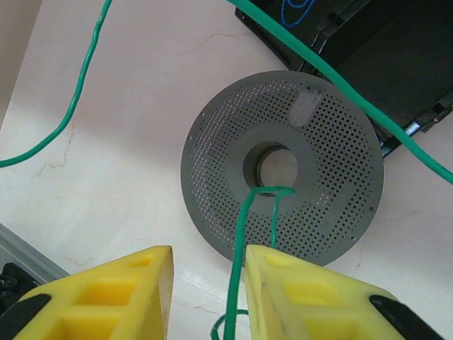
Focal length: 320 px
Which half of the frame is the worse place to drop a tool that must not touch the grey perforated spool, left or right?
Right

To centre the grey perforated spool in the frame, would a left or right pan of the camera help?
Right

